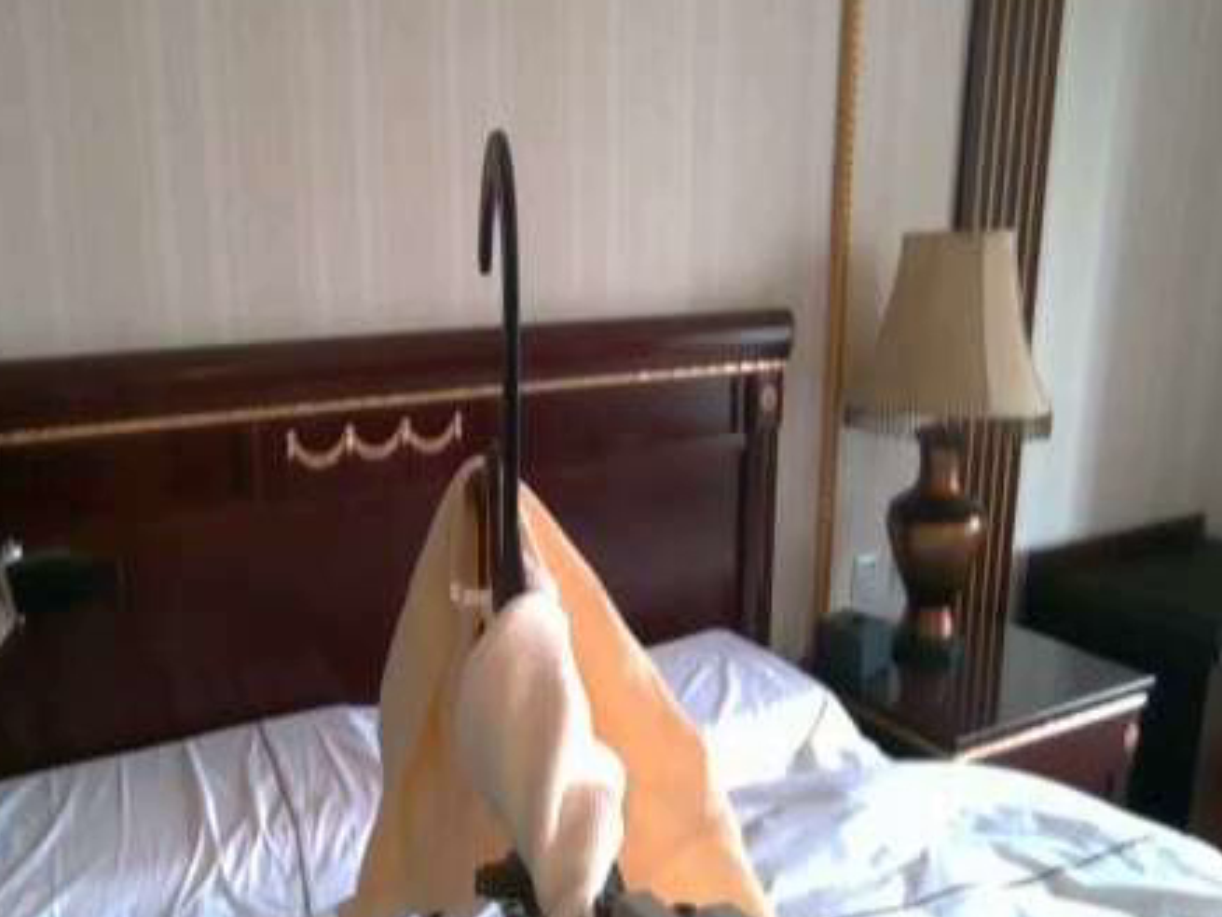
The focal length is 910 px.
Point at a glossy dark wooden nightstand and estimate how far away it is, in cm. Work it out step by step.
Location: (1027, 700)
Edge pixels: (876, 674), (1136, 728)
Size in pixels = sqrt((1136 - 876)^2 + (728 - 674)^2) = 266 px
Actual size ≈ 56.2 cm
Depth = focal length * actual size / size in pixels = 910 * 56.2 / 266 = 192.3 cm
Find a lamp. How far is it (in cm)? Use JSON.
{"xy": [949, 364], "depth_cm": 192.2}
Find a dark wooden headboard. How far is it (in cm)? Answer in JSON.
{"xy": [177, 462], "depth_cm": 159.6}
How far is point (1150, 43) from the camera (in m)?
2.446
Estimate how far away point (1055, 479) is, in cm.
260.9
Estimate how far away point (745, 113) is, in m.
1.997
